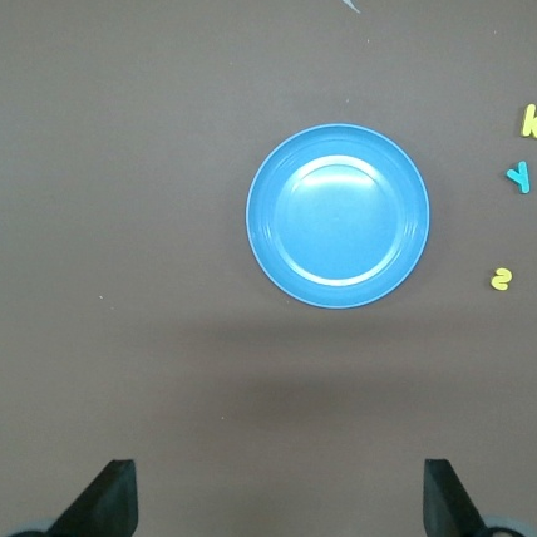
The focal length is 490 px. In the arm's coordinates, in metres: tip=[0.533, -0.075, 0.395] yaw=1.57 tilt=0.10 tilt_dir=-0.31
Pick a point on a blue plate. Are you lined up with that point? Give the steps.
Blue plate: at (338, 200)
Going straight down, the gripper lands at: (313, 279)
Gap right in the picture: about 0.029 m
Gap up in the picture: about 0.088 m
Picture right, in the arm's axes = (cos(yaw), sin(yaw)) = (cos(1.57), sin(1.57)) = (0.001, 1.000)
Picture up, in the arm's axes = (-sin(yaw), cos(yaw)) = (-1.000, 0.001)
Move = gap right * picture right + gap up * picture up = 0.029 * (0.001, 1.000) + 0.088 * (-1.000, 0.001) = (-0.088, 0.029) m
Goal = tip + move = (0.533, -0.075) + (-0.088, 0.029) = (0.445, -0.046) m
Length of the move = sqrt((-0.088)^2 + 0.029^2) = 0.093 m
Lined up (within 0.02 m)? 0.093 >= 0.02, so no
